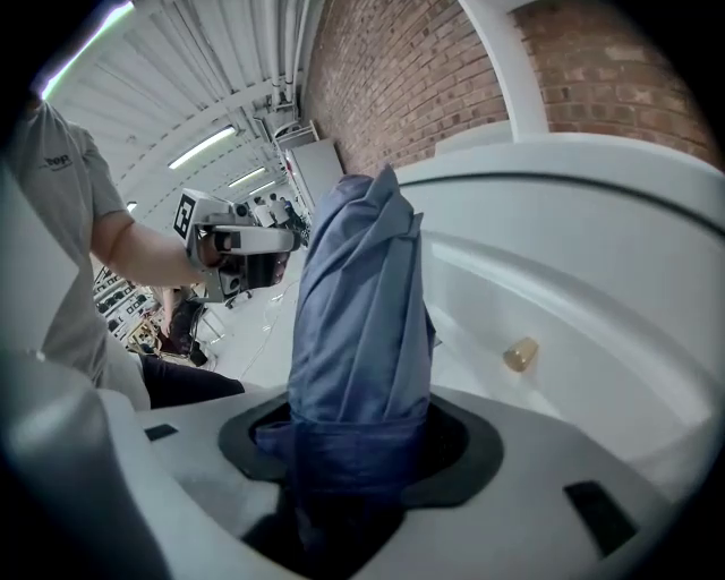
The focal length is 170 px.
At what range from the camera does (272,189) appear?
406.1cm

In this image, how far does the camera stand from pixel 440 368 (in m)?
0.382

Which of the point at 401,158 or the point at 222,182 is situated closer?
the point at 401,158

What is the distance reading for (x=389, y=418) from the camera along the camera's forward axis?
0.235 ft

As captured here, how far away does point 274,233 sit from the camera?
0.564ft

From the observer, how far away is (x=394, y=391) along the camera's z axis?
7.5 centimetres

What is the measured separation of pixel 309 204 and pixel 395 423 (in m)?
2.224

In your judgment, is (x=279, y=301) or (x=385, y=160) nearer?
(x=385, y=160)

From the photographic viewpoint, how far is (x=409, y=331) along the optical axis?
0.276ft

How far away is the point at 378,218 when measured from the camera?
0.092 m

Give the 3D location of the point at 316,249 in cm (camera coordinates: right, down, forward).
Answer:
(-2.8, -2.8, 9.5)

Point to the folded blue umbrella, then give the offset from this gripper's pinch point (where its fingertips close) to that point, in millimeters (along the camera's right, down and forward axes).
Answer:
(360, 305), offset (5, -50, -23)

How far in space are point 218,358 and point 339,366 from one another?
2.068 meters

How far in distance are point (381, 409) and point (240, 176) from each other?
588.8 cm

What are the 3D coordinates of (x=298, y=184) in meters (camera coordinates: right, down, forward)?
(-0.821, -1.433, 1.830)

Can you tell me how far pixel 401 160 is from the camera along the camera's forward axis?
3.135 ft

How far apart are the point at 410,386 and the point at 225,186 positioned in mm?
5954

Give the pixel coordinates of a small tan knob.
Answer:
(520, 354)

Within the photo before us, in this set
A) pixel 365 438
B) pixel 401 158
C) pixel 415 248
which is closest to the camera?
pixel 365 438
